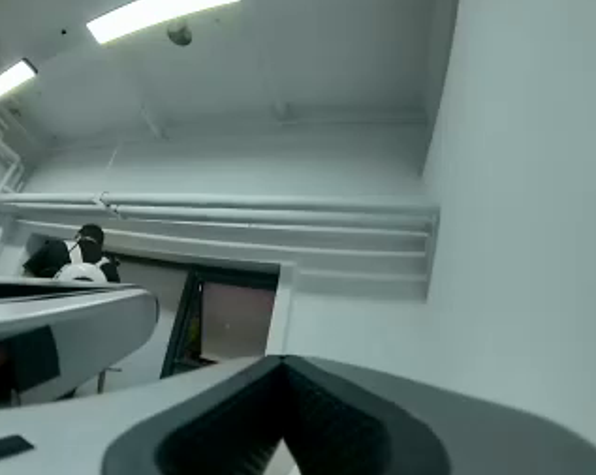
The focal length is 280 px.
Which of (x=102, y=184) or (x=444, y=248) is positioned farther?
(x=102, y=184)

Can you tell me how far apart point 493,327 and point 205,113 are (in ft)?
8.02

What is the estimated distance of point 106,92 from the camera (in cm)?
206.1

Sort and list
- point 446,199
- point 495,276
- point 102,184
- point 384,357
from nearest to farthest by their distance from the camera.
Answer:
point 495,276 → point 446,199 → point 384,357 → point 102,184

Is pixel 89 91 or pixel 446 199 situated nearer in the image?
pixel 446 199

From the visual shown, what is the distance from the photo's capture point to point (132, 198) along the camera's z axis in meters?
2.28

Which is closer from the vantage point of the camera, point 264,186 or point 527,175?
point 527,175

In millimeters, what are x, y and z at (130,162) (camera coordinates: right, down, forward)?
(-1719, -759, 2576)

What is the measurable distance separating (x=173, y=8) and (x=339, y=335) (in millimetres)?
2276

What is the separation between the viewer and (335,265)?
77.57 inches

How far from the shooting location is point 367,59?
173.1 cm

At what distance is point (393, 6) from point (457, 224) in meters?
1.39

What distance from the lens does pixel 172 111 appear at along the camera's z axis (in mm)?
2237

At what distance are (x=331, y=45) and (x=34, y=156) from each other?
12.375ft

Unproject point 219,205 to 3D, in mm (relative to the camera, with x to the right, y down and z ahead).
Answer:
(-611, -245, 2129)

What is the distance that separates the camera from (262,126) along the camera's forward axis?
2.35 meters

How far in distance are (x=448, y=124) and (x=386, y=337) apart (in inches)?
50.05

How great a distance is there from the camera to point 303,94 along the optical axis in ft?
6.66

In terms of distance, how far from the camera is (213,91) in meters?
2.05

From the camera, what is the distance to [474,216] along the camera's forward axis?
98.4 centimetres

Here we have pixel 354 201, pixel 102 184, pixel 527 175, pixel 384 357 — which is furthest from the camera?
pixel 102 184

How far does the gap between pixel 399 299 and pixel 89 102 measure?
3.16 m

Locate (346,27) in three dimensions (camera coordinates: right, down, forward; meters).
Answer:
(0.330, -1.357, 1.548)
